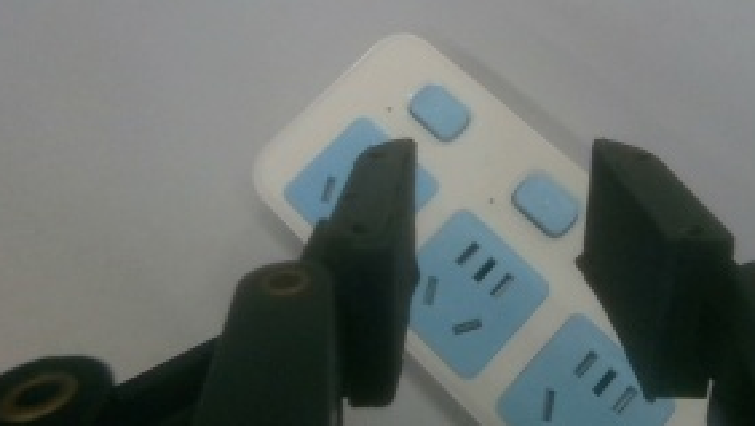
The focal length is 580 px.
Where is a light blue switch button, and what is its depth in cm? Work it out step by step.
Location: (437, 111)
Endpoints: (416, 91), (461, 130)
Size in pixels = √((461 - 416)² + (130 - 91)²) = 60 px
True size ≈ 1.8 cm
Distance = focal length · true size / size in pixels = 580 · 1.8 / 60 = 17.4 cm
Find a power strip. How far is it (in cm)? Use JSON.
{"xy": [512, 341], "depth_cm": 15.4}
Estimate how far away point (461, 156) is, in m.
0.171
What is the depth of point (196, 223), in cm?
19.8
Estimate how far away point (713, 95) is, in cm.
21.2
